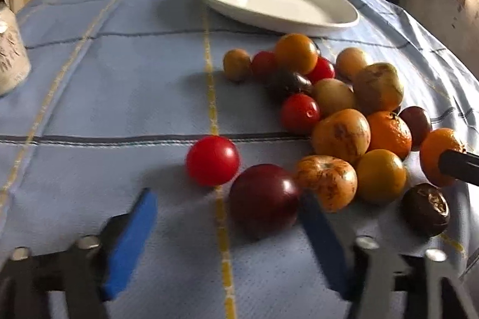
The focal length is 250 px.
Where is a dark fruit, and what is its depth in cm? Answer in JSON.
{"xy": [263, 196], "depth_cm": 12.2}
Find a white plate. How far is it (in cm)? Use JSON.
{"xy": [279, 3], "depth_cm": 39.2}
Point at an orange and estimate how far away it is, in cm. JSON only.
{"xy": [442, 139], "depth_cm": 14.1}
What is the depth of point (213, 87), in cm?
22.4
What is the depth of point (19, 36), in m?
0.192
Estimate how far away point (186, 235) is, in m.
0.133
